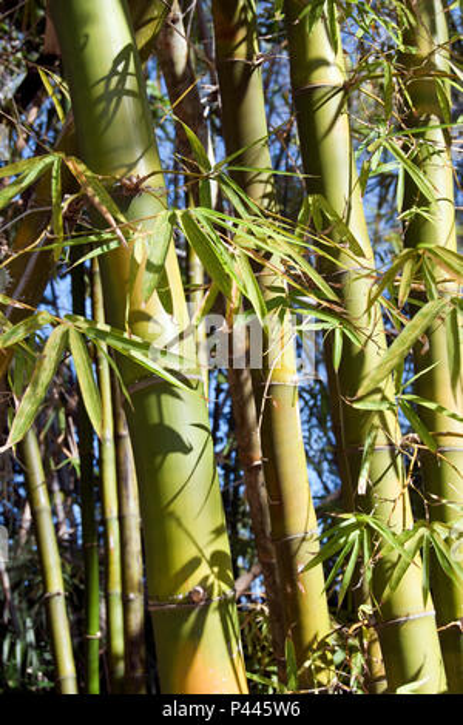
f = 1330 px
Which is at less depth: the narrow pointed leaf near (87, 380) or the yellow-green bamboo cane near (87, 520)?
(A) the yellow-green bamboo cane (B) the narrow pointed leaf
=> B
Identify whichever of the green bamboo stem near (110, 500) and the green leaf near (135, 349) lies farther from the camera.
(A) the green leaf (B) the green bamboo stem
=> B
The green leaf near (135, 349) is how far from the green bamboo stem near (110, 500)?
(A) 1.49 metres (B) 2.50 metres
=> A
What's the depth to the spot at pixel (168, 386)?
(A) 1.02 metres (B) 0.71 metres (C) 1.48 metres
=> C
What's the camera's distance to the spot at pixel (142, 209)?
(A) 1.51 metres (B) 3.29 metres (C) 0.69 metres (D) 7.15 metres
=> A
Along the viewing direction, how far away is the spot at pixel (165, 401)?
(A) 0.85 metres (B) 1.48 metres
=> B
